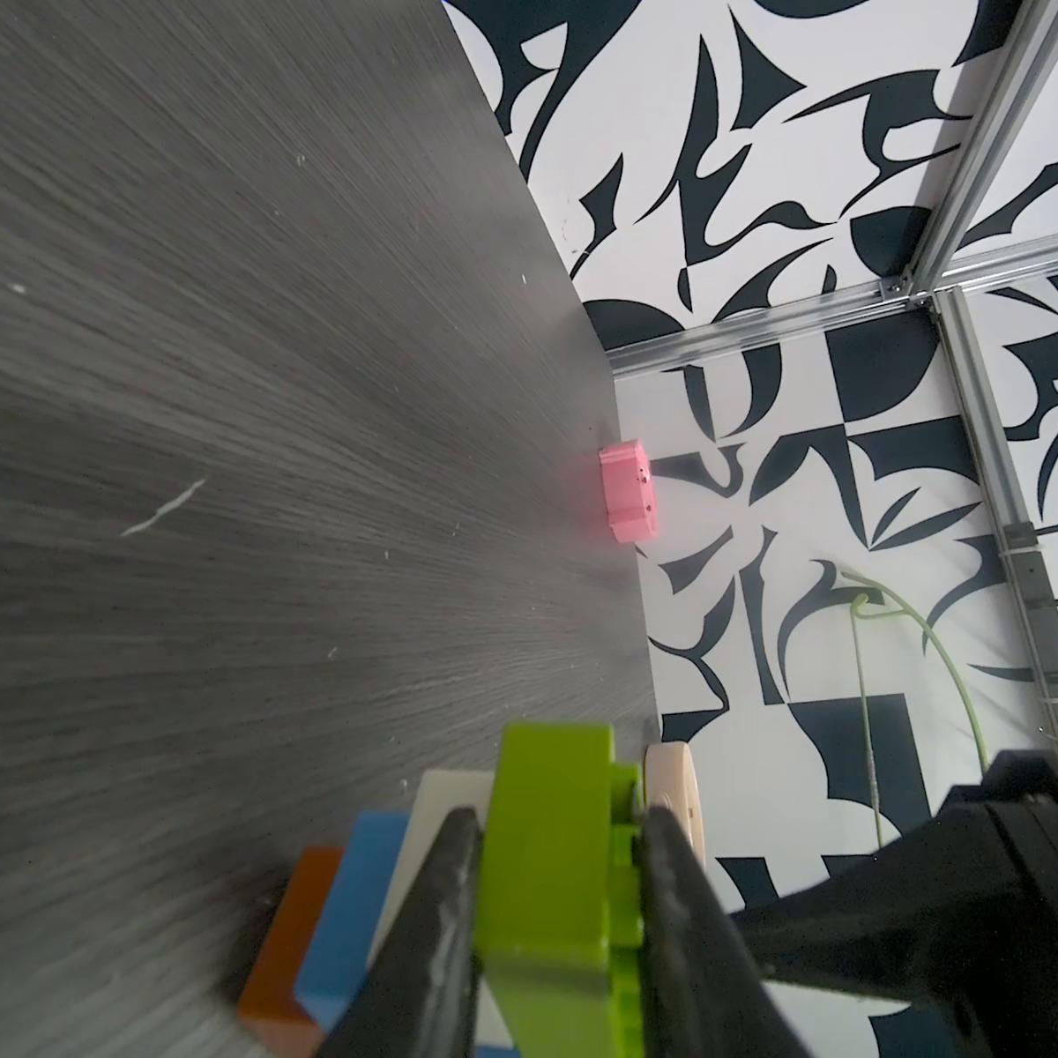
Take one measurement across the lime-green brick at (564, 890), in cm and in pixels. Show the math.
True span ≈ 2.1 cm
Opposite edges: (479, 890), (638, 890)
Span in the image = 638 − 479 = 159 px
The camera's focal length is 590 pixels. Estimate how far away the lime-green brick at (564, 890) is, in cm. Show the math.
Distance = focal length × true span / span in the image = 590 × 2.1 / 159 = 7.8 cm
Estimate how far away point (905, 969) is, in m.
0.149
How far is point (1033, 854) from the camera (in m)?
0.137
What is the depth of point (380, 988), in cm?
6.0
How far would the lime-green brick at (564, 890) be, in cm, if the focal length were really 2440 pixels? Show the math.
Distance = focal length × true span / span in the image = 2440 × 2.1 / 159 = 32.2 cm
